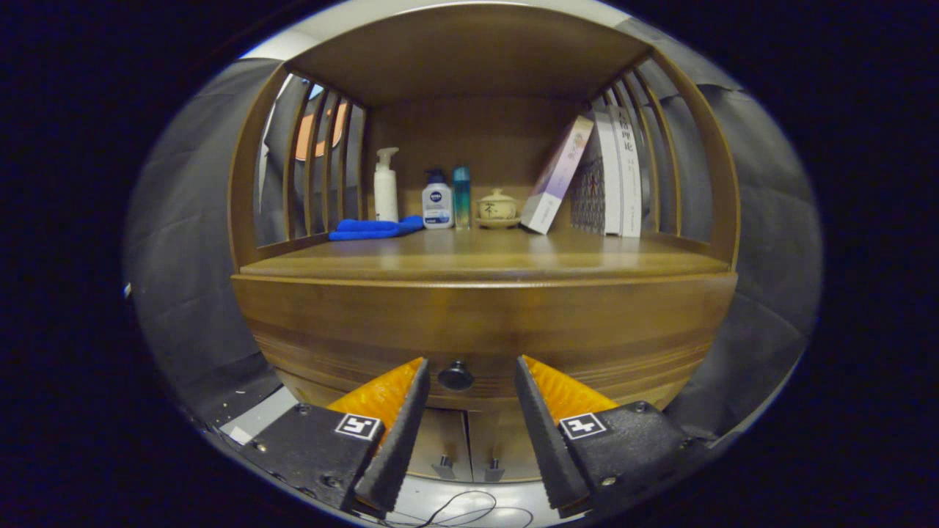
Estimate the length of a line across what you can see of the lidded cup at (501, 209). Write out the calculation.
Actual span ≈ 7.1 cm
Endpoints: (477, 209), (517, 209)
Apparent span = 517 − 477 = 40 px
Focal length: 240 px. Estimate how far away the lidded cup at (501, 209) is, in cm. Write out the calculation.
Depth = focal length × actual span / apparent span = 240 × 7.1 / 40 = 42.6 cm
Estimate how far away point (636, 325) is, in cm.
14.8
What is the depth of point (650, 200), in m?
0.277
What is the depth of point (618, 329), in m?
0.150
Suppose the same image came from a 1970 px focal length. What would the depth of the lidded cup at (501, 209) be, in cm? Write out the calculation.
Depth = focal length × actual span / apparent span = 1970 × 7.1 / 40 = 349.7 cm
